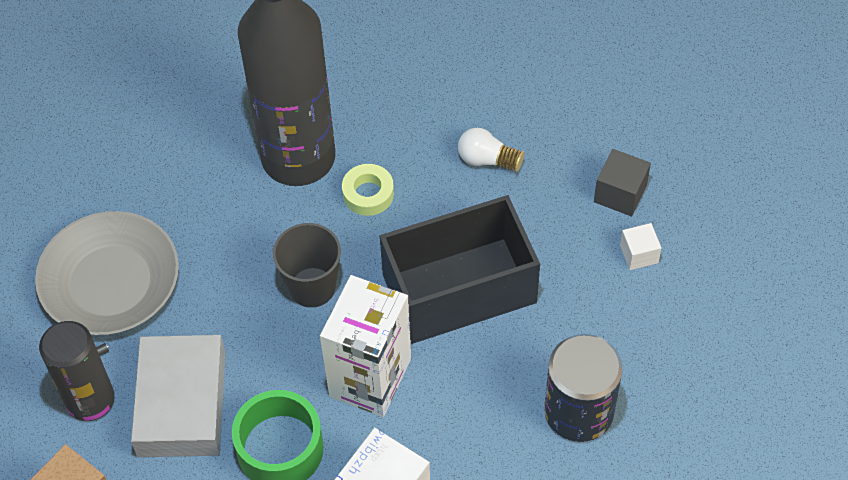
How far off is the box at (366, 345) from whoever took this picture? 1.61 m.
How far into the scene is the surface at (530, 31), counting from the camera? 1.99 m.
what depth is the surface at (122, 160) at 1.90 m.
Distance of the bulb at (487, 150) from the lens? 1.85 m.
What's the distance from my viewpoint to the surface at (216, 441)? 1.68 m.
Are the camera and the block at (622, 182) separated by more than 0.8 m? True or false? True.
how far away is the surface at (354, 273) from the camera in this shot 1.81 m.
